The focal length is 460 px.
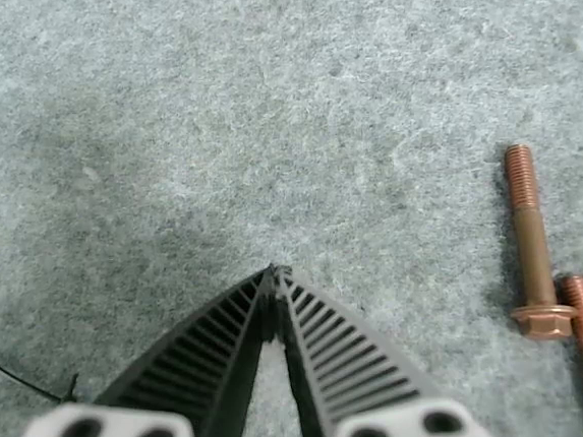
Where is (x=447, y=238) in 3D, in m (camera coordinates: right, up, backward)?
(0.059, -0.008, -0.175)

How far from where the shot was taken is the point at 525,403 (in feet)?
0.51

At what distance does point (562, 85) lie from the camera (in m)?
0.19

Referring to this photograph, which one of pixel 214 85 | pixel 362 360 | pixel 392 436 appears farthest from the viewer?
pixel 214 85

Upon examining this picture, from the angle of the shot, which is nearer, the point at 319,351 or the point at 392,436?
the point at 392,436

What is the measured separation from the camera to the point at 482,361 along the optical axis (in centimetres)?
16.0

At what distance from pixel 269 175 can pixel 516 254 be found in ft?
0.33

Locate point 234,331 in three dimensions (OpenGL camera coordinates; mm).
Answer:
(-13, -27, -108)

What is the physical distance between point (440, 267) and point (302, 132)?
79 millimetres

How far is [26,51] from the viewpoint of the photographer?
0.751ft

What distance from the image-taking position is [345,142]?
0.19 meters

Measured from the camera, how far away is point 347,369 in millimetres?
90

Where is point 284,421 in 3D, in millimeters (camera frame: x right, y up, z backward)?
(-2, -71, -160)

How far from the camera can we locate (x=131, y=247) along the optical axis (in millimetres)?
188

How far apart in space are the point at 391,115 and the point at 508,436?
0.13 metres

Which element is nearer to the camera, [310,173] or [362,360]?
[362,360]

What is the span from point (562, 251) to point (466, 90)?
0.07 metres

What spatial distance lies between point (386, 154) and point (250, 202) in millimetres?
59

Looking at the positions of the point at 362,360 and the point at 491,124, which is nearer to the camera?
the point at 362,360

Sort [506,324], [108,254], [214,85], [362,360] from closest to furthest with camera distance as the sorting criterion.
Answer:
[362,360] → [506,324] → [108,254] → [214,85]

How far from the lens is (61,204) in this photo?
0.650 feet

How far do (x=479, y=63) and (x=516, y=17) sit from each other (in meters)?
0.03

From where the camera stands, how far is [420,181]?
0.602 feet
